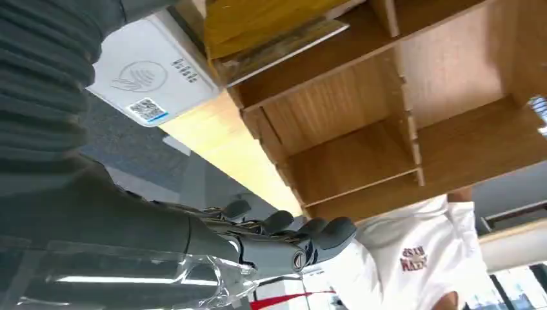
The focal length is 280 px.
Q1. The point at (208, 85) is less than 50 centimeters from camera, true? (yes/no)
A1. yes

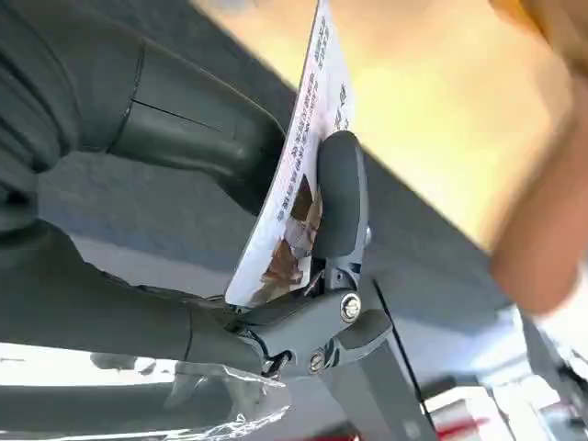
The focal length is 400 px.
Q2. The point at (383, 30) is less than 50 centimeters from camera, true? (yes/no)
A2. yes

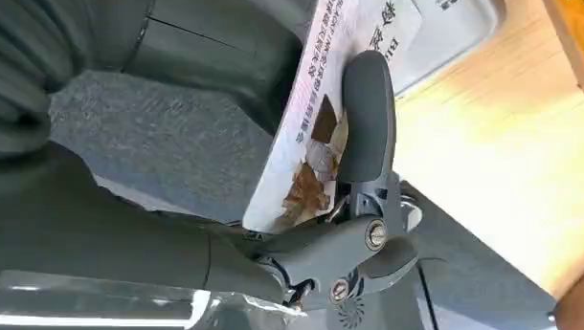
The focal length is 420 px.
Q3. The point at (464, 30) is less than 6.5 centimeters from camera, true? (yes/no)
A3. no

